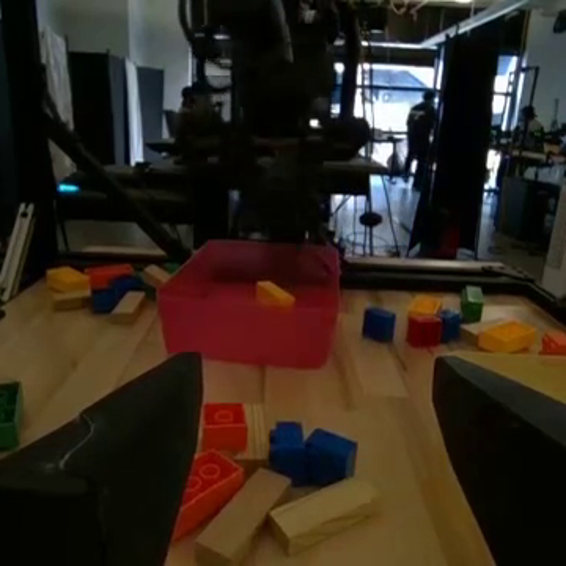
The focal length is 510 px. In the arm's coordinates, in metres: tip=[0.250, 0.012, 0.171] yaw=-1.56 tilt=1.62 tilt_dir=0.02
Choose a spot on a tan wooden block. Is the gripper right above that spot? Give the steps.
Tan wooden block: at (227, 536)
Where the gripper would land: below the picture
Gap right in the picture ≈ -0.035 m
Gap up in the picture ≈ 0.134 m
Picture right, in the arm's axes = (cos(yaw), sin(yaw)) = (cos(-1.56), sin(-1.56)) = (0.011, -1.000)
Picture up, in the arm's axes = (-sin(yaw), cos(yaw)) = (1.000, 0.011)
Move = gap right × picture right + gap up × picture up = -0.035 × (0.011, -1.000) + 0.134 × (1.000, 0.011) = (0.134, 0.036) m
New position = tip + move = (0.250, 0.012) + (0.134, 0.036) = (0.384, 0.048) m
Length of the move = √(0.134² + 0.036²) = 0.139 m
Lined up (within 0.02 m)? 0.139 ≥ 0.02, so no
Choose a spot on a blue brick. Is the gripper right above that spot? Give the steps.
Blue brick: at (330, 450)
Where the gripper would land: below the picture
Gap right in the picture ≈ 0.029 m
Gap up in the picture ≈ 0.195 m
Picture right, in the arm's axes = (cos(yaw), sin(yaw)) = (cos(-1.56), sin(-1.56)) = (0.011, -1.000)
Picture up, in the arm's axes = (-sin(yaw), cos(yaw)) = (1.000, 0.011)
Move = gap right × picture right + gap up × picture up = 0.029 × (0.011, -1.000) + 0.195 × (1.000, 0.011) = (0.195, -0.027) m
New position = tip + move = (0.250, 0.012) + (0.195, -0.027) = (0.445, -0.015) m
Length of the move = √(0.195² + (-0.027)²) = 0.197 m
Lined up (within 0.02 m)? 0.197 ≥ 0.02, so no
